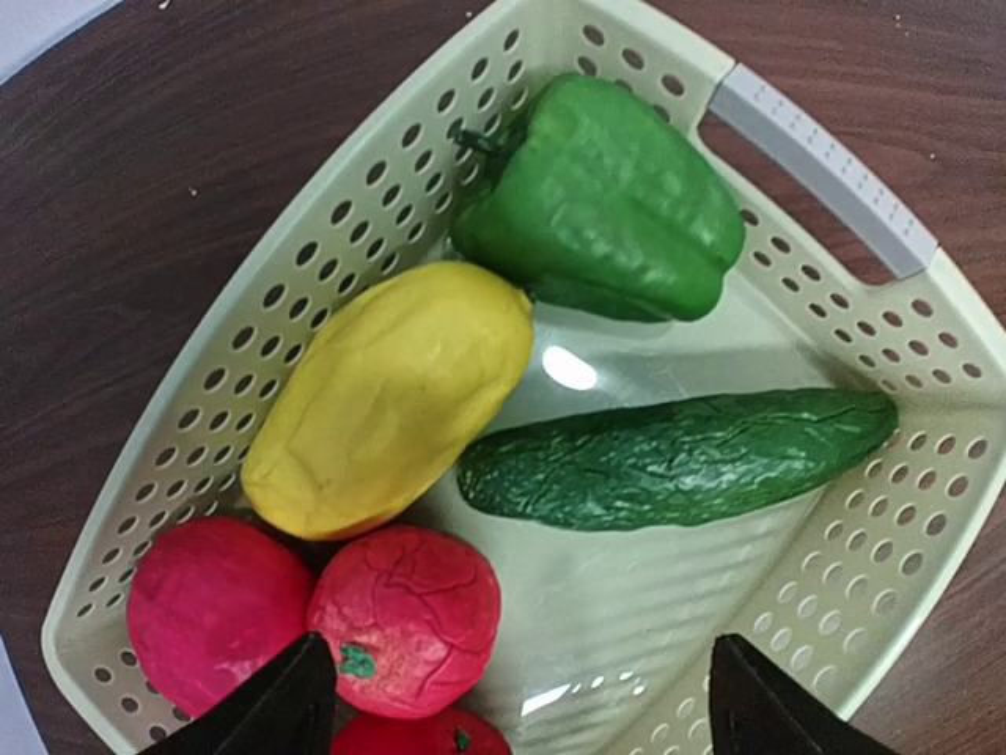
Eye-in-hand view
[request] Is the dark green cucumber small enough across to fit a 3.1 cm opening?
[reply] No.
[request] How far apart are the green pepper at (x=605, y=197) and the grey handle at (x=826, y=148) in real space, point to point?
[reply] 6.5 cm.
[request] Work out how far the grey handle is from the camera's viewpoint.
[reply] 11.8 cm.
